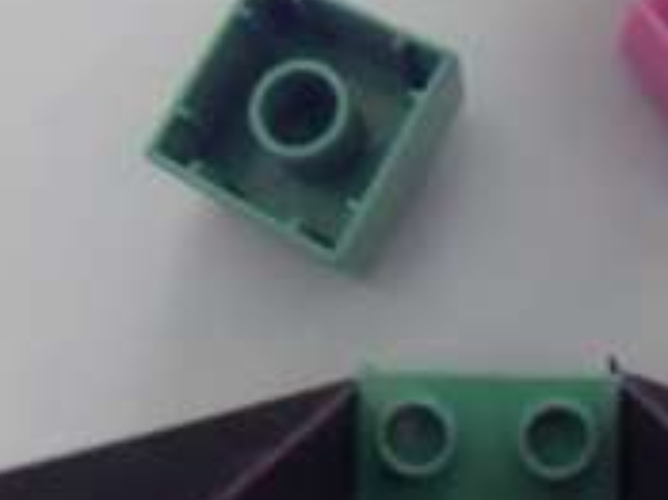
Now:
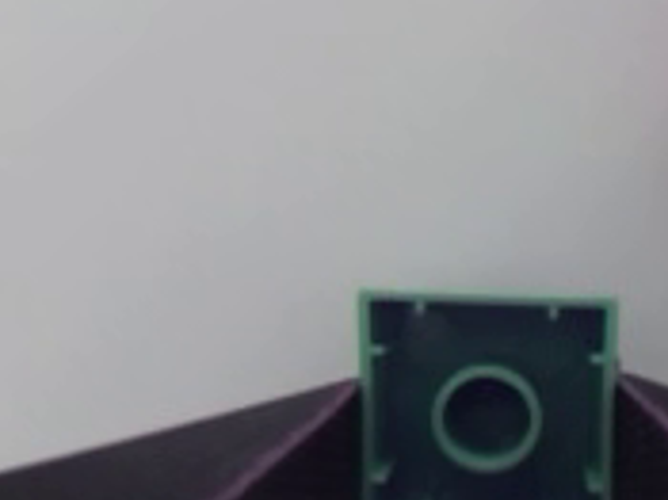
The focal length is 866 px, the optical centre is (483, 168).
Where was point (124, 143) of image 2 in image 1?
out of view
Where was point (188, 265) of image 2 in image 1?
[111, 48]
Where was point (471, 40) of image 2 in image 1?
out of view
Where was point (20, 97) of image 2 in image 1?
out of view
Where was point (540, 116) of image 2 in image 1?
out of view
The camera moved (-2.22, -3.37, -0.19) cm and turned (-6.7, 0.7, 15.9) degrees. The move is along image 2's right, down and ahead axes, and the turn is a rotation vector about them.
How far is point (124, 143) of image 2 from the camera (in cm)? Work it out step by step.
Match in image 1: out of view, so can't triangulate
Depth by eye ~ 14.0 cm
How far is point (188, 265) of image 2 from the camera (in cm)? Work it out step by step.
Match in image 1: (111, 48)
Lens distortion: too large to triangulate
Depth by eye ~ 13.6 cm
